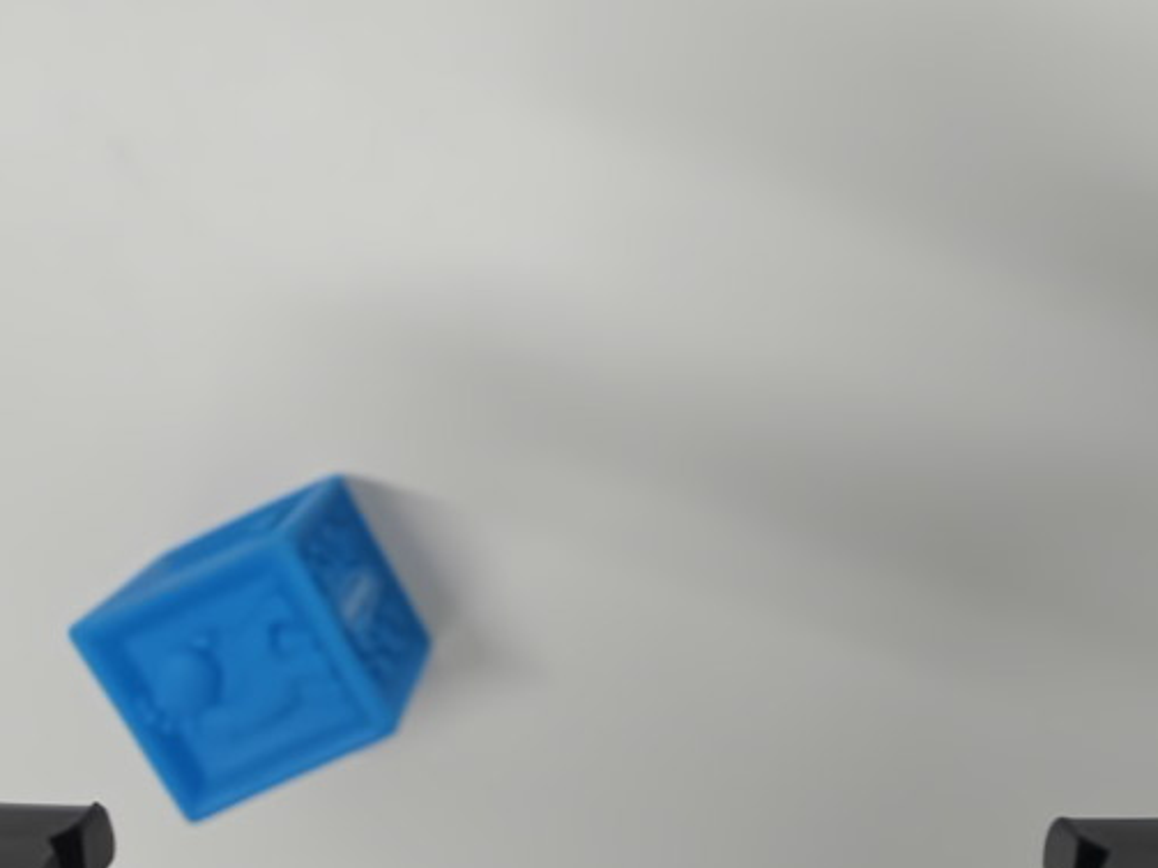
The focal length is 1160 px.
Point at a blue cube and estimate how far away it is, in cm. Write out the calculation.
Pixel: (258, 657)
Edge pixels: (130, 724), (397, 578)
Size in the image = √((397 - 130)² + (724 - 578)²) = 304 px
True size ≈ 7.3 cm
Distance = focal length · true size / size in the image = 1160 · 7.3 / 304 = 27.9 cm
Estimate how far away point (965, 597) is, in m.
0.306
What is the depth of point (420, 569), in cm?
30.8
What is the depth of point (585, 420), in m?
0.296
